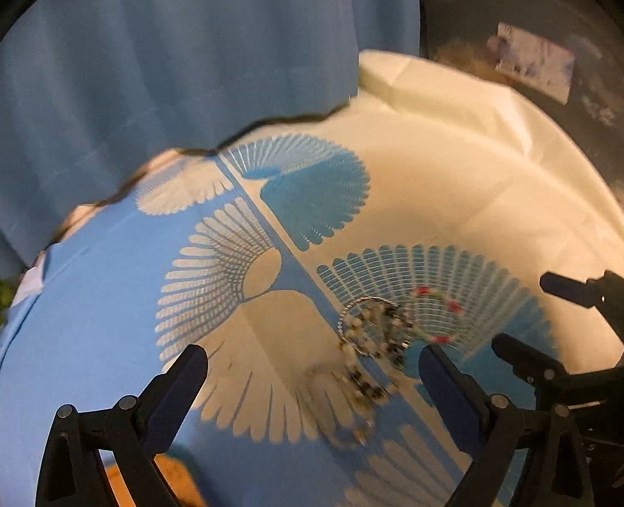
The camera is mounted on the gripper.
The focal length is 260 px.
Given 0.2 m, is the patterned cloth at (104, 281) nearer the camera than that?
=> No
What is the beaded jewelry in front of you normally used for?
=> It is normally worn as decoration, such as around the wrist.
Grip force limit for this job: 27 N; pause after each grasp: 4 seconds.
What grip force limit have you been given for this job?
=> The grip force limit for this job is 27 N.
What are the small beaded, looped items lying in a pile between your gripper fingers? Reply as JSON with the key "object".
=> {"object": "bracelets"}
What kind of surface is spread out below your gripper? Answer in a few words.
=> A blue and cream patterned cloth
